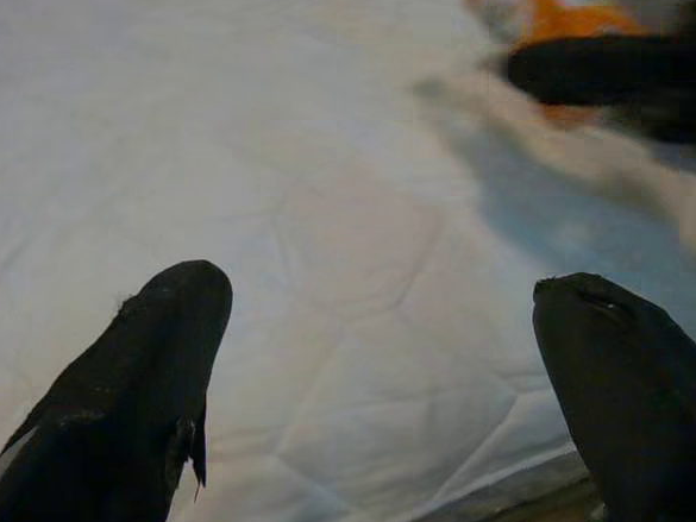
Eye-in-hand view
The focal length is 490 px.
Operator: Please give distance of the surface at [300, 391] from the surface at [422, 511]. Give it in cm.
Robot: 11.0 cm
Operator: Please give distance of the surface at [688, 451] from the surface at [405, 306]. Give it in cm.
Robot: 23.4 cm
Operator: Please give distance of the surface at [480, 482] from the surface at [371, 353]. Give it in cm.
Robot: 11.0 cm
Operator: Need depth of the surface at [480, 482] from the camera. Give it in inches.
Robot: 12.0 in
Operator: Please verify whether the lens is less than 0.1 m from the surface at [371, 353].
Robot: no
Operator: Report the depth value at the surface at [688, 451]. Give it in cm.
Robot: 6.2 cm
